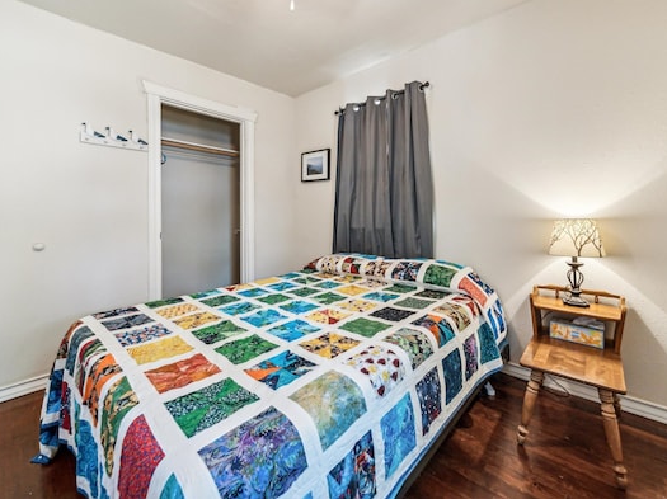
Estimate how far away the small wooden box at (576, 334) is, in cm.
172.4
